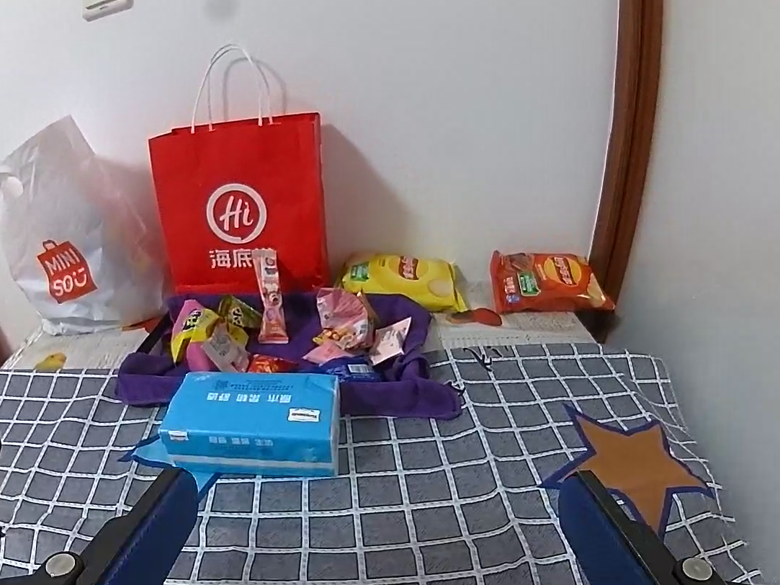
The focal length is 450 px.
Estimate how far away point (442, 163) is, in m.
0.622
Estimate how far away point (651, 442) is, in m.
0.404
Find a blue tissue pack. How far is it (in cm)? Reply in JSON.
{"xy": [256, 423], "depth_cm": 35.7}
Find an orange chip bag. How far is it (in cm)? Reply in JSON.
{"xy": [547, 282], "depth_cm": 64.4}
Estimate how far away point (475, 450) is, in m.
0.404
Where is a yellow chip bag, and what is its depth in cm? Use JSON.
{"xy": [400, 279], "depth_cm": 63.3}
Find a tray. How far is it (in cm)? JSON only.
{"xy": [140, 376], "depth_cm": 43.3}
